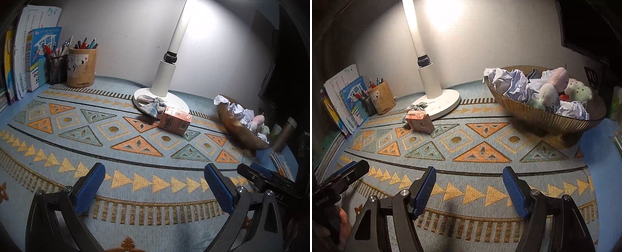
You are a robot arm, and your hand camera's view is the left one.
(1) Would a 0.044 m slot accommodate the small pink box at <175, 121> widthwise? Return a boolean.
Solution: False
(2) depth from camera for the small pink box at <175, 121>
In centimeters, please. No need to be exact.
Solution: The small pink box at <175, 121> sits about 23 cm away.
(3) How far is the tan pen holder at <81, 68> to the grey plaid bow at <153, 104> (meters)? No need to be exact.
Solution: Just about 0.23 m.
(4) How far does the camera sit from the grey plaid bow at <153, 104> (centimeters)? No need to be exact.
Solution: Somewhere near 25 cm.
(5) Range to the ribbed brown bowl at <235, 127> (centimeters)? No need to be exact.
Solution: Depth: 25 cm.
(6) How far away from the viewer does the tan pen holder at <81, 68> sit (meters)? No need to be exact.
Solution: 0.26 m or so.
